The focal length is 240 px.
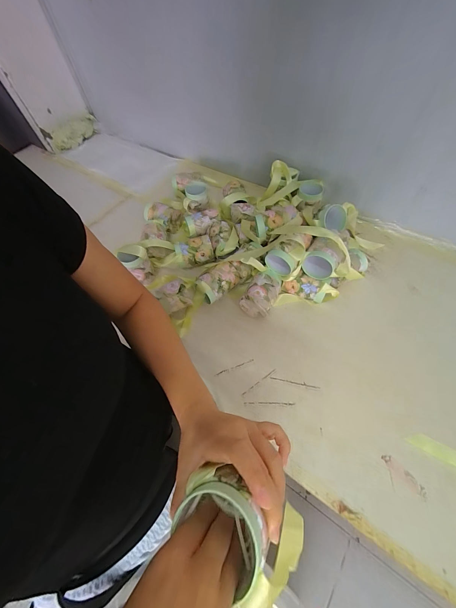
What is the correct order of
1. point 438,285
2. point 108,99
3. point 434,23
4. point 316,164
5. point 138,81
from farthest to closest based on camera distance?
point 108,99 > point 138,81 > point 316,164 > point 438,285 > point 434,23

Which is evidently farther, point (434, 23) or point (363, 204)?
point (363, 204)

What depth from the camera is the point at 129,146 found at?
3.389 feet

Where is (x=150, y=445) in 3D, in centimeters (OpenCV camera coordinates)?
(-9.2, 16.7, 29.1)

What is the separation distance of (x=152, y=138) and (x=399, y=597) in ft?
6.03

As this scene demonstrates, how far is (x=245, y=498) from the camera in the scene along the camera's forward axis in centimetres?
19.2

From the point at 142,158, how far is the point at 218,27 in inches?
29.25

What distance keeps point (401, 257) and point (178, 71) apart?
765 mm

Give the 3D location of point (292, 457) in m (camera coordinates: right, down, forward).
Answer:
(0.118, 0.277, 0.449)

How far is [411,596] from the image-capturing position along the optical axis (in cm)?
83.6

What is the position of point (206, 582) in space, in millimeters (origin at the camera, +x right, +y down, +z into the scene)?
(-13, 173, 155)

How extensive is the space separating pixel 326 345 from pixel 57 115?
1305mm

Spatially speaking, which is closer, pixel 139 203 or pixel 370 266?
pixel 370 266

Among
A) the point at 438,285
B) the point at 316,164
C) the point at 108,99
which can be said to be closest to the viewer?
the point at 438,285

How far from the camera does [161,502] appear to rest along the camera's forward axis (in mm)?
303

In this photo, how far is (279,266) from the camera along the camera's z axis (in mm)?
584

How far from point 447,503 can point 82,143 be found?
60.54 inches

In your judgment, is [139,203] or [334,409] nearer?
[334,409]

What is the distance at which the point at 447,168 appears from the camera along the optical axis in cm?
59.6

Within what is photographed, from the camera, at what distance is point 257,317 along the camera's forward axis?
58.6 centimetres

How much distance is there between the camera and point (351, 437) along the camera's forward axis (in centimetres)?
46.3

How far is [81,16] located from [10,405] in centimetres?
116.6

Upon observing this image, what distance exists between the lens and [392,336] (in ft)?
1.74
